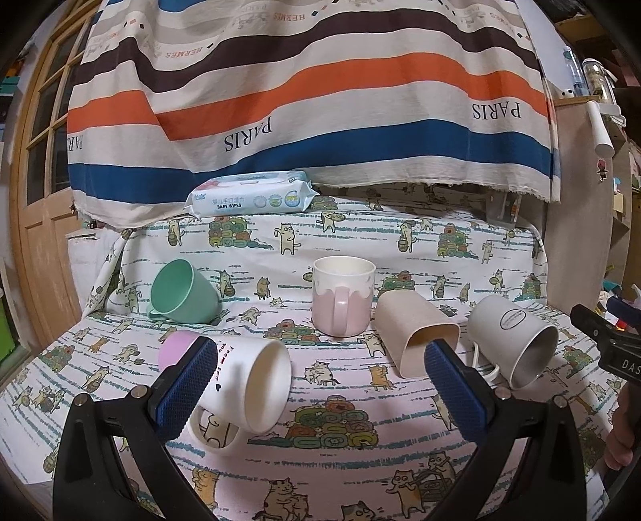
Quick one: depth of the grey-white mug at pixel [517, 341]?
Answer:
The grey-white mug at pixel [517, 341] sits about 18.3 centimetres away.
Looking at this photo, what's the depth of the pink-and-white mug at pixel [343, 297]?
Answer:
Estimated at 29.3 centimetres.
What's the depth to the striped hanging cloth at pixel [305, 92]?
Answer:
I'd say 36.4 centimetres.
Can you see whether point [322, 322] or point [409, 247] is farther from the camera?
Answer:
Point [409, 247] is the more distant one.
In this picture, how far from the camera is point [198, 191]?
Answer:
Close to 35.2 centimetres.
If I'm looking through this camera, how far away is point [423, 121]?
Answer:
The camera is 32.9 centimetres from point [423, 121].
Please report the distance between the lens and point [363, 450].
Answer:
15.5 centimetres from the camera.
